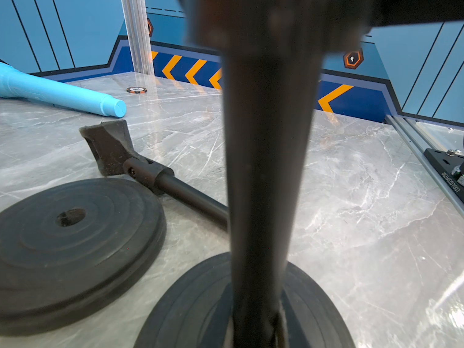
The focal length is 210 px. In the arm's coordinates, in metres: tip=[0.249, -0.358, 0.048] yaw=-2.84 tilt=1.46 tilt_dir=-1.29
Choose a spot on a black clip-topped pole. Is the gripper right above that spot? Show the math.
Black clip-topped pole: pixel (158, 181)
Going straight down, the gripper lands at: (247, 334)
Offset right in the picture ≈ -0.084 m
Offset up in the picture ≈ 0.098 m
Picture right, in the arm's axes = (cos(yaw), sin(yaw)) = (cos(-2.84), sin(-2.84)) = (-0.955, -0.297)
Picture up, in the arm's axes = (-sin(yaw), cos(yaw)) = (0.297, -0.955)
Move = offset right × picture right + offset up × picture up = -0.084 × (-0.955, -0.297) + 0.098 × (0.297, -0.955) = (0.109, -0.069) m
Goal = tip + move = (0.249, -0.358) + (0.109, -0.069) = (0.358, -0.427) m
Length of the move = √(0.109² + (-0.069)²) = 0.129 m
Lined up (within 0.02 m)? 0.129 ≥ 0.02, so no
